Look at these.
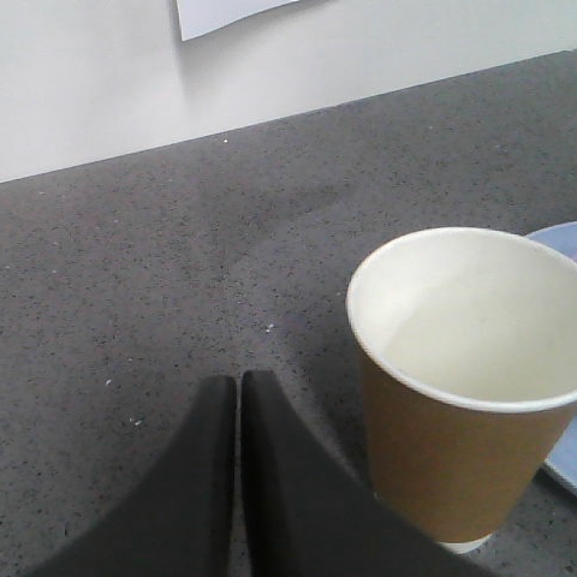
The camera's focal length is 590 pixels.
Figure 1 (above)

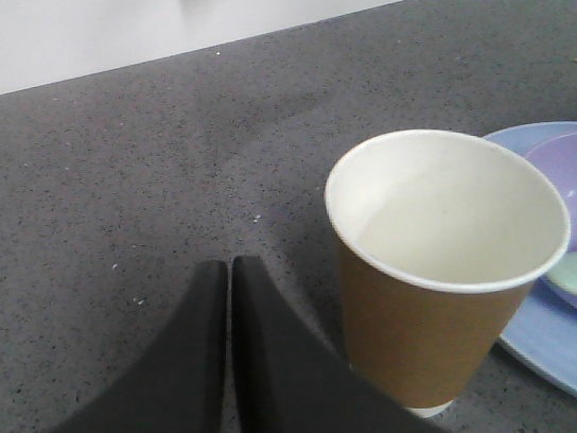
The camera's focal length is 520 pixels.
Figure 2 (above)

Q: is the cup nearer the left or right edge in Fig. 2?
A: Right
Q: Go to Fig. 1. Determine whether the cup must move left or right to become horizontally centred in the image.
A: Left
